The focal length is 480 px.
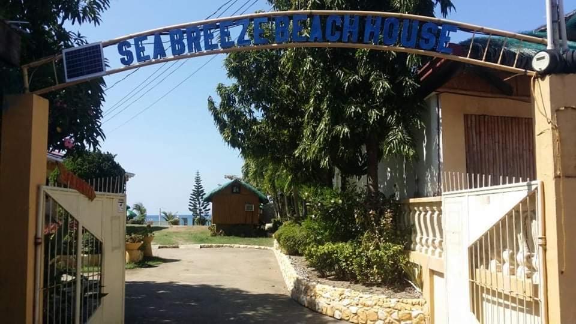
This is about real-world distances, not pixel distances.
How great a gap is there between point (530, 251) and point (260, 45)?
392 centimetres

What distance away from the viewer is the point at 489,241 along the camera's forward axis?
5.50 m

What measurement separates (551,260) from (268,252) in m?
17.8

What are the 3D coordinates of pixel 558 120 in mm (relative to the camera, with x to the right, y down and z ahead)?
(2616, -403, 4672)

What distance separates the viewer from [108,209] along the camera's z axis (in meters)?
7.14

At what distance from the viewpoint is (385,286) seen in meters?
8.73

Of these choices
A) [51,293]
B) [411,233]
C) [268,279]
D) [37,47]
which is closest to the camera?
[51,293]

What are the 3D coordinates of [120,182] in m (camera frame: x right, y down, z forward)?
(-2.66, 0.32, 7.70)

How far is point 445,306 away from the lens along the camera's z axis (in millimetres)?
6953

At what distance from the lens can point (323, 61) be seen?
9.84 m

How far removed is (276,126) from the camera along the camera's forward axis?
1516cm

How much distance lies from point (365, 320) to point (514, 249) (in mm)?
3628

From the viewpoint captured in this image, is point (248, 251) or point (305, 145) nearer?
point (305, 145)

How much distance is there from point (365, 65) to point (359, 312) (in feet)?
15.1

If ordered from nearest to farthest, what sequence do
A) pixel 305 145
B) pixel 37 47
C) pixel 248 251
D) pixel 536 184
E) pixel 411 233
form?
pixel 536 184 → pixel 37 47 → pixel 411 233 → pixel 305 145 → pixel 248 251

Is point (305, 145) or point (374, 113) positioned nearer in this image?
point (374, 113)

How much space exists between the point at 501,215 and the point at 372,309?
3.53 metres

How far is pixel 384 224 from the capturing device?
9.33 meters

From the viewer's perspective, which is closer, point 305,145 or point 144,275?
point 305,145

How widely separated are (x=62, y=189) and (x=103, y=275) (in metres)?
1.83

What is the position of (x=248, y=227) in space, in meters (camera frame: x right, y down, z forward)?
(-2.60, 4.29, 31.56)

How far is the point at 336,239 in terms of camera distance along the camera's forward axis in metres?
10.5

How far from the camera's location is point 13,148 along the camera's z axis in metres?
5.37
